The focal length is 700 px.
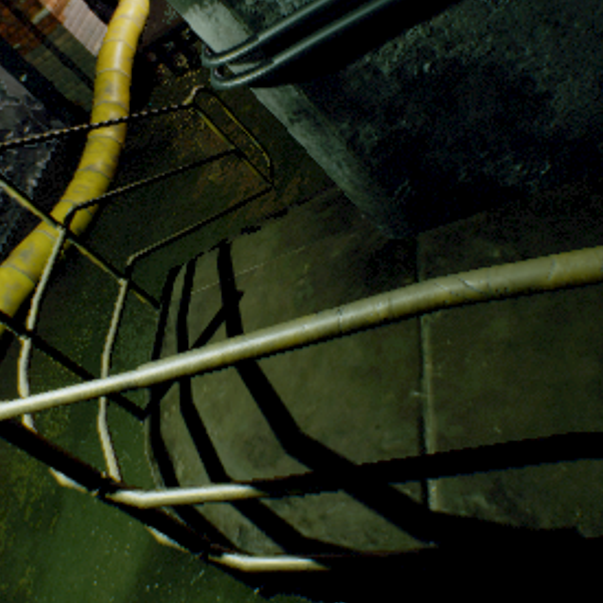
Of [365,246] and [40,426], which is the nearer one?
[365,246]

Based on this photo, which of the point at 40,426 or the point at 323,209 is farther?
the point at 40,426

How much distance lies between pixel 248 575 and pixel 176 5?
1.95 metres

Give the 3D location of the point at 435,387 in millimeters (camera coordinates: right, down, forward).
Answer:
(450, 272, 2570)

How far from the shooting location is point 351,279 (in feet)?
10.3

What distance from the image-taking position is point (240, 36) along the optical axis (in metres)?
2.31

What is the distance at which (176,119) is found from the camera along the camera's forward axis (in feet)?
24.3

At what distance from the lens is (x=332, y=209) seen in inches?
138

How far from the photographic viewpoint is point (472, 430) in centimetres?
240

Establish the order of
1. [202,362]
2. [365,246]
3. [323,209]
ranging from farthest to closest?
[323,209]
[365,246]
[202,362]

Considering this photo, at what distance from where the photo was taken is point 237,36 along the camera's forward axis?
2308 millimetres

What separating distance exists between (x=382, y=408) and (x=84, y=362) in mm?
3820

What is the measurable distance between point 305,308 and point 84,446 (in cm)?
295

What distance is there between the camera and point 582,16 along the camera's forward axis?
7.02ft

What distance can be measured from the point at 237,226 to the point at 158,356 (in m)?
2.40

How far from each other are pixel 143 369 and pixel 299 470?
4.70 ft

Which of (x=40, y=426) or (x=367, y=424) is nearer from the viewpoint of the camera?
(x=367, y=424)

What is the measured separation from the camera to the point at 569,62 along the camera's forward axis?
2.28 m

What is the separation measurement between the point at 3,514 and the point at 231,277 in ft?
9.47

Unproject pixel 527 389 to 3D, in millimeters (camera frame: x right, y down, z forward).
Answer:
(698, 251, 2361)

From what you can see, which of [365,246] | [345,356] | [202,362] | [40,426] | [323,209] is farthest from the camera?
[40,426]

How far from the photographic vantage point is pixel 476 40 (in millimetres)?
2245

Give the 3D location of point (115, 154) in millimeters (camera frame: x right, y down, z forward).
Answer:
(-2027, -1606, 7277)
